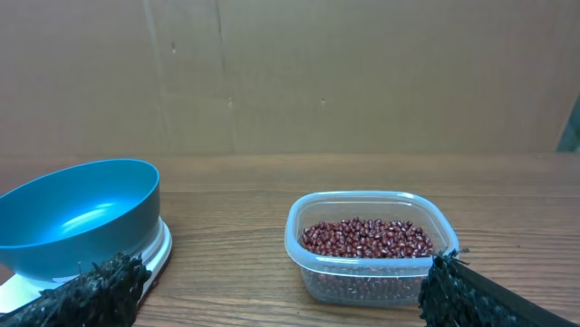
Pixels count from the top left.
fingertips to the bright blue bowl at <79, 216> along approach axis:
23.6 centimeters
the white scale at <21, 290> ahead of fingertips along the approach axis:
14.6 centimeters
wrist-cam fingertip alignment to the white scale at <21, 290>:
left by 27.6 centimeters and down by 17.4 centimeters
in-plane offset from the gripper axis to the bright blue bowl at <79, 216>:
left by 26.7 centimeters and down by 14.6 centimeters
